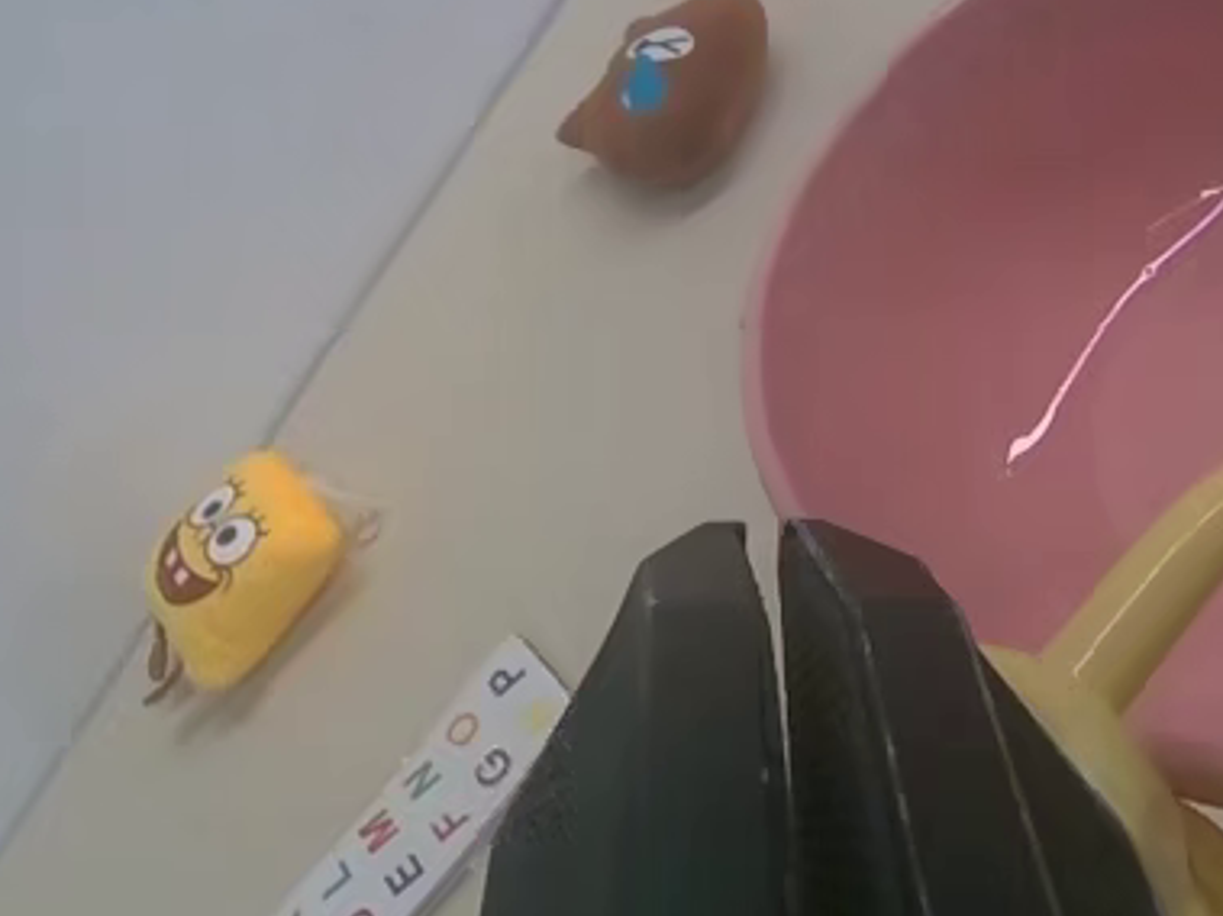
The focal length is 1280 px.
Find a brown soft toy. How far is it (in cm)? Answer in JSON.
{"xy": [669, 104], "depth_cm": 51.2}
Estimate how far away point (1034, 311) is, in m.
0.22
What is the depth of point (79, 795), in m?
0.59
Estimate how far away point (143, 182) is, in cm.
58.1
